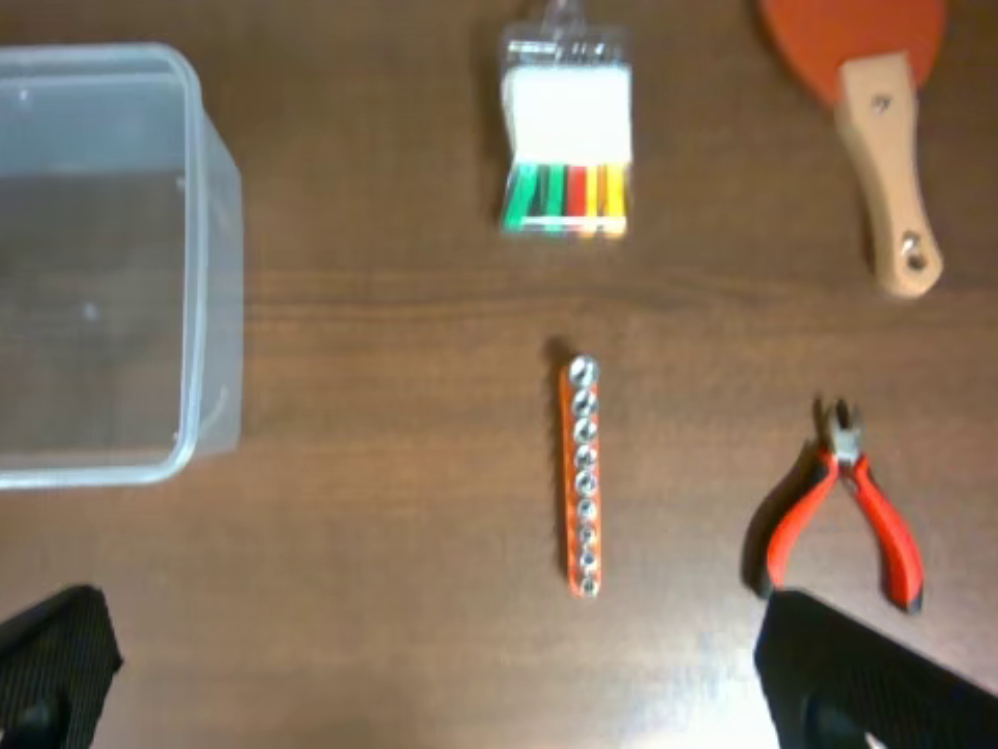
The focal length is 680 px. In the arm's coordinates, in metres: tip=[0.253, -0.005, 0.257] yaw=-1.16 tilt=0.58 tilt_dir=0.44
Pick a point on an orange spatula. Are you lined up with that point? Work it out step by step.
Orange spatula: at (857, 44)
Going straight down, the gripper lands at: (441, 512)
Gap right in the picture ≈ 0.228 m
Gap up in the picture ≈ 0.254 m
Picture right, in the arm's axes = (cos(yaw), sin(yaw)) = (cos(-1.16), sin(-1.16)) = (0.399, -0.917)
Picture up, in the arm's axes = (-sin(yaw), cos(yaw)) = (0.917, 0.399)
Move = gap right × picture right + gap up × picture up = 0.228 × (0.399, -0.917) + 0.254 × (0.917, 0.399) = (0.324, -0.108) m
Goal = tip + move = (0.253, -0.005) + (0.324, -0.108) = (0.577, -0.113) m
Length of the move = √(0.324² + (-0.108)²) = 0.342 m
Lined up (within 0.02 m)? 0.342 ≥ 0.02, so no
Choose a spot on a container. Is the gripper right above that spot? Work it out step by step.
Container: at (7, 261)
Going straight down, the gripper lands at: (441, 512)
Gap right in the picture ≈ -0.251 m
Gap up in the picture ≈ 0.140 m
Picture right, in the arm's axes = (cos(yaw), sin(yaw)) = (cos(-1.16), sin(-1.16)) = (0.399, -0.917)
Picture up, in the arm's axes = (-sin(yaw), cos(yaw)) = (0.917, 0.399)
Move = gap right × picture right + gap up × picture up = -0.251 × (0.399, -0.917) + 0.140 × (0.917, 0.399) = (0.028, 0.286) m
Goal = tip + move = (0.253, -0.005) + (0.028, 0.286) = (0.281, 0.281) m
Length of the move = √(0.028² + 0.286²) = 0.287 m
Lined up (within 0.02 m)? 0.287 ≥ 0.02, so no
